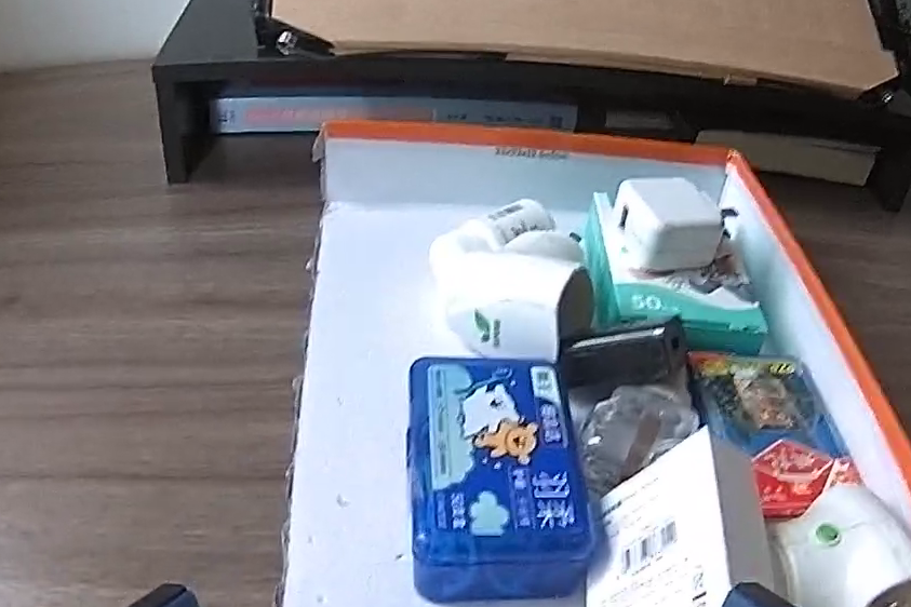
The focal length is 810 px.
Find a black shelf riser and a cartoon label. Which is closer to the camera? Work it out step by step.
Black shelf riser: at (208, 69), depth ~ 38.3 cm
Cartoon label: at (497, 482), depth ~ 26.0 cm
Comparison: 26.0 < 38.3
Answer: cartoon label
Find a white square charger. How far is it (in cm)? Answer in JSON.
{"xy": [667, 221], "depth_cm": 33.2}
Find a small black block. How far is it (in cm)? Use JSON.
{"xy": [624, 350], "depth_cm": 30.6}
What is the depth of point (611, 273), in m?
0.35
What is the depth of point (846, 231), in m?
0.47
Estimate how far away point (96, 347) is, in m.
0.34
